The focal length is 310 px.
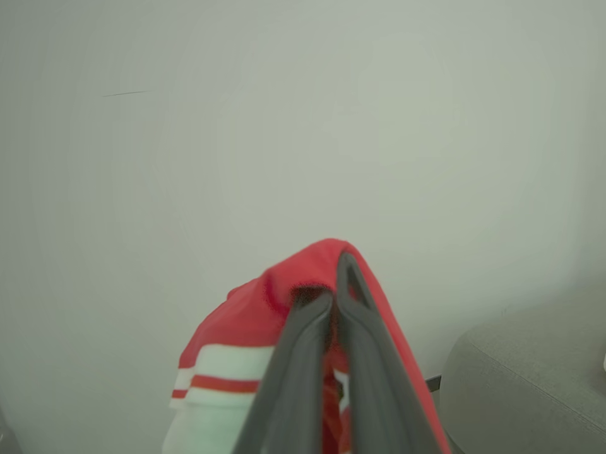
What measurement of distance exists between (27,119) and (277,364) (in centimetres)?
81.4

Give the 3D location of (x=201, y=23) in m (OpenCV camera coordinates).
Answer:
(-0.210, -0.424, 0.673)

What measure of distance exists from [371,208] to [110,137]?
61.0 cm

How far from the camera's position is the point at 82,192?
686mm

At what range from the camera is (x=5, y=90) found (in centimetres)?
62.2

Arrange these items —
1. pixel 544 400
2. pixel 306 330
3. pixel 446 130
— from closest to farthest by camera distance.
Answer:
pixel 306 330 → pixel 544 400 → pixel 446 130

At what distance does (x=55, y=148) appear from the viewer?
663mm

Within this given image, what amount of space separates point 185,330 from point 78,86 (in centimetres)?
56.2

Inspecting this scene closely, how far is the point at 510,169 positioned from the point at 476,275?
35.3 cm

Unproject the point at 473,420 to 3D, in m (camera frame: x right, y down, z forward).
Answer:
(0.346, 0.396, 0.562)

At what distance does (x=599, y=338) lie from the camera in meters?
0.50

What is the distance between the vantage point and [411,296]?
2.918 feet

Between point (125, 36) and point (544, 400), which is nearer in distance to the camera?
point (544, 400)

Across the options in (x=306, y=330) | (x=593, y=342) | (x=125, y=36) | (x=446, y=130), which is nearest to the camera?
(x=306, y=330)

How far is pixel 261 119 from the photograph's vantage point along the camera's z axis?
2.390 ft

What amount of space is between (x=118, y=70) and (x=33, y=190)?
0.30 m

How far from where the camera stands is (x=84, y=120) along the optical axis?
66.0cm

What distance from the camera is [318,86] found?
74.0cm

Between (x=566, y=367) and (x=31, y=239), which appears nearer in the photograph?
(x=566, y=367)

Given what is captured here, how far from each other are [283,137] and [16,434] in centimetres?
92.1

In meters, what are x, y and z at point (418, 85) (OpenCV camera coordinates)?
(0.302, -0.372, 0.787)

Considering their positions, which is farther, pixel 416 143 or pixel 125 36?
pixel 416 143

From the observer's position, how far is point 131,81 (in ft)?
2.18
